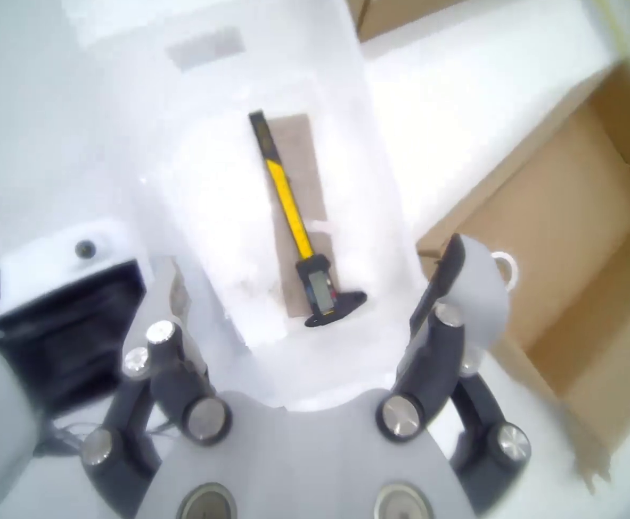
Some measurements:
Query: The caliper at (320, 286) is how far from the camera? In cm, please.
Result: 27.0 centimeters
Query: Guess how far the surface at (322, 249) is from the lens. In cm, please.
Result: 28.3 centimeters
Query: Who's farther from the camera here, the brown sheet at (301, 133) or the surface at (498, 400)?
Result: the surface at (498, 400)
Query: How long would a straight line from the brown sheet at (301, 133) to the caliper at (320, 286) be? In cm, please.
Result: 16.6 centimeters
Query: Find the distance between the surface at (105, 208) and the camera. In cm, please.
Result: 71.9 centimeters
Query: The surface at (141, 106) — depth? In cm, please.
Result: 25.3 centimeters
